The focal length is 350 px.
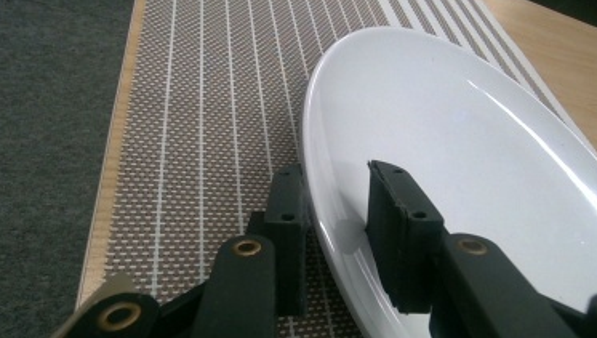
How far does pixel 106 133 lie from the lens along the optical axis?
2.553 feet

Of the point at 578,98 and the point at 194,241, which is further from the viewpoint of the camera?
the point at 578,98

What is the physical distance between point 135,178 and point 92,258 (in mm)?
27

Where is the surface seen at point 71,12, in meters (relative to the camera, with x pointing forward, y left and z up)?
(0.940, 0.613, 0.423)

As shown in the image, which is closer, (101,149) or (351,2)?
(351,2)

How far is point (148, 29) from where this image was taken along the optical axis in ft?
0.49

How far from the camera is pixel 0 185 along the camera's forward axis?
642 millimetres

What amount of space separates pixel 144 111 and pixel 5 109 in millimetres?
822

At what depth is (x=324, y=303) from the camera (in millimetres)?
110

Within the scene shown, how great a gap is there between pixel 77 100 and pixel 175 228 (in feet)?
2.81

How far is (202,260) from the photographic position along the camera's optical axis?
103 mm

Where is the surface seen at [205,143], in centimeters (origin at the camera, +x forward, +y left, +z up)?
(12.7, 3.4, 0.9)

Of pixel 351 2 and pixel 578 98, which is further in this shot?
pixel 578 98

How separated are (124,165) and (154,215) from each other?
2.0 cm

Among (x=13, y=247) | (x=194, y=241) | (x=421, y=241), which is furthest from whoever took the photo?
(x=13, y=247)

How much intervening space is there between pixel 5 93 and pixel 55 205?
0.30m

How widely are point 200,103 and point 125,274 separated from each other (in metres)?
0.07

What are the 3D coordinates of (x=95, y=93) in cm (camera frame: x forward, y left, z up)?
(82.4, 48.1, 17.8)

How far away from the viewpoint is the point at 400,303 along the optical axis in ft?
0.25

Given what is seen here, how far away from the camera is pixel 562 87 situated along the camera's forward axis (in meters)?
0.30

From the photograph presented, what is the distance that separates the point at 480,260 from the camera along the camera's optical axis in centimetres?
6.4

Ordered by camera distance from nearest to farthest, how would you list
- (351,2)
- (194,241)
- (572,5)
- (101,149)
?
(194,241) → (351,2) → (101,149) → (572,5)

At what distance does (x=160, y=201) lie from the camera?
10.9cm
